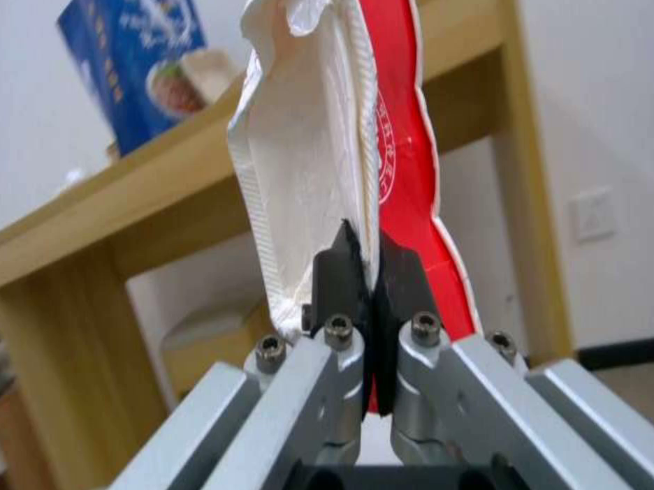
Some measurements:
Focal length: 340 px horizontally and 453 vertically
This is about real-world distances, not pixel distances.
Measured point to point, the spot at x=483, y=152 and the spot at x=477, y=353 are 98 cm apart.
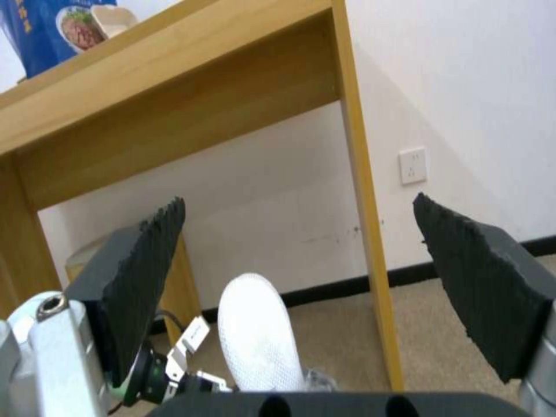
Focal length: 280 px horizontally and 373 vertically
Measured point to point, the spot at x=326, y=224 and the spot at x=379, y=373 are 46 cm apart.
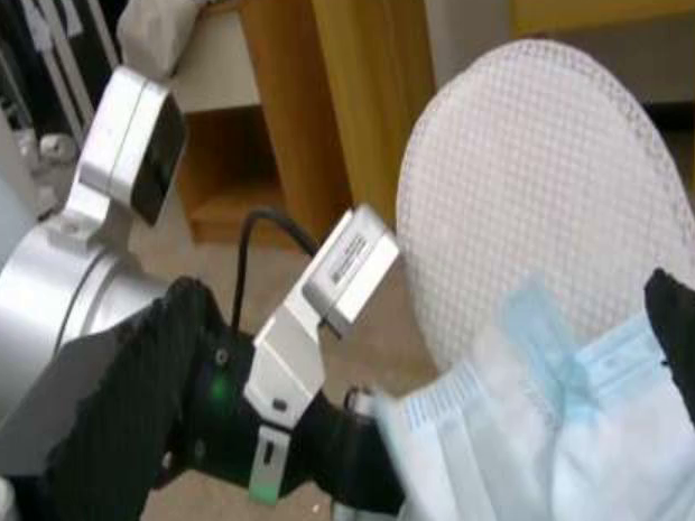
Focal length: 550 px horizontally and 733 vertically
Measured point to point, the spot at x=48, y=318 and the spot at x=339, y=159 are 120 cm apart.
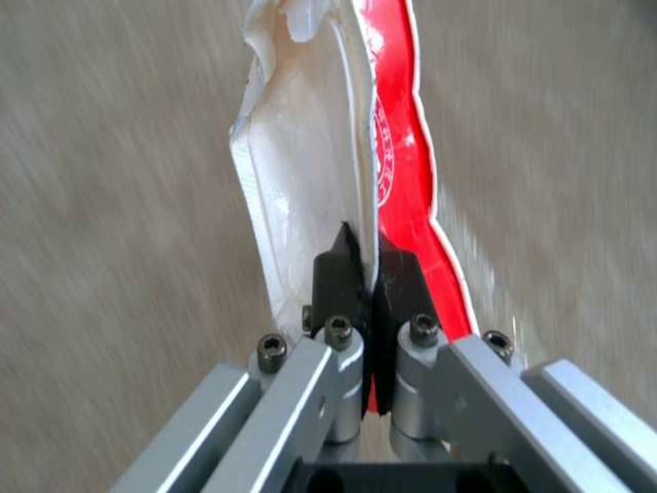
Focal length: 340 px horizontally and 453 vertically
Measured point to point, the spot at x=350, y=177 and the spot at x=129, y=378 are 25 cm apart.
